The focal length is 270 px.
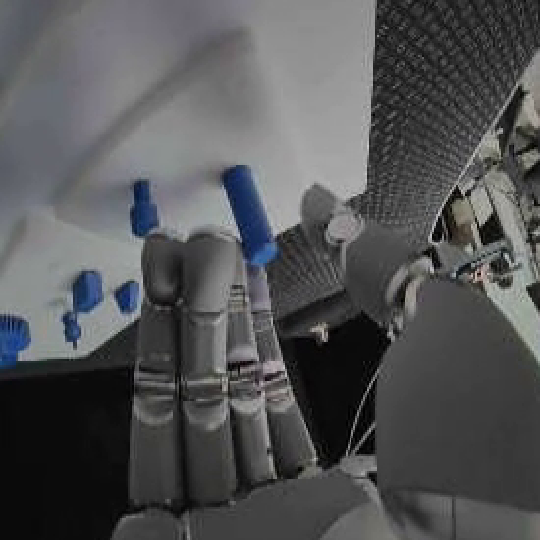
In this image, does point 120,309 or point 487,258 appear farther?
point 487,258

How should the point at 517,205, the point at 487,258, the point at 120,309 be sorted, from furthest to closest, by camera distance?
1. the point at 517,205
2. the point at 487,258
3. the point at 120,309

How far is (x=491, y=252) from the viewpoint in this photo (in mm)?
886

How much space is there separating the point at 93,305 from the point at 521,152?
2683 mm

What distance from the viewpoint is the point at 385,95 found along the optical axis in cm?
13.4

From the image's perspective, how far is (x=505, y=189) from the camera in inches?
73.39

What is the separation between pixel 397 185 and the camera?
9.31 inches

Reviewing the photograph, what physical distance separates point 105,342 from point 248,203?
11.37 inches

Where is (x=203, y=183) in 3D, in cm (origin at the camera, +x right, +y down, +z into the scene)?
(-3.8, -3.9, 14.6)

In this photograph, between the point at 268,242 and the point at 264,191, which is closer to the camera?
the point at 268,242

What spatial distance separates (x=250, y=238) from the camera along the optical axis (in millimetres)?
127

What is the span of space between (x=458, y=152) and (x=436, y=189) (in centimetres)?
7.0

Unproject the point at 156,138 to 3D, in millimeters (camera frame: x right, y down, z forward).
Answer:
(-50, -46, 107)

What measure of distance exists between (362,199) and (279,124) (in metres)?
0.140

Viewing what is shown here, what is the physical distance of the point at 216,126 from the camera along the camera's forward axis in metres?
0.117

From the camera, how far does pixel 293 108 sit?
12.3 cm

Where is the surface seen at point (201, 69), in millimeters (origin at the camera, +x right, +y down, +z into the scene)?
(-28, -61, 92)

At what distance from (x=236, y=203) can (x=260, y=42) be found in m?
0.064

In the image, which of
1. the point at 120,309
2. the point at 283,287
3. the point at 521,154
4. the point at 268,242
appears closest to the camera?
the point at 268,242

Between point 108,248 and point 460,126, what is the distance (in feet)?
0.874

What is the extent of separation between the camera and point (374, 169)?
0.203 metres

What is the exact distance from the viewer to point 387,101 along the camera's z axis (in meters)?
0.139
